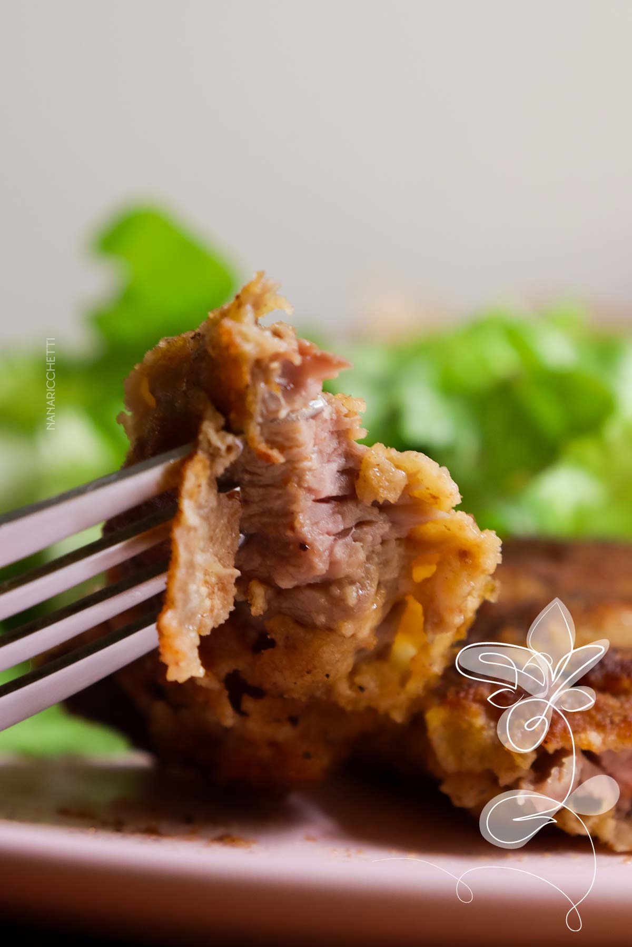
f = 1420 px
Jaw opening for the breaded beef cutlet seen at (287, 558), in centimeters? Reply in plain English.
4 centimetres
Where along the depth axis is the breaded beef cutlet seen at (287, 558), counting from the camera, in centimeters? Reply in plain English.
14 centimetres.
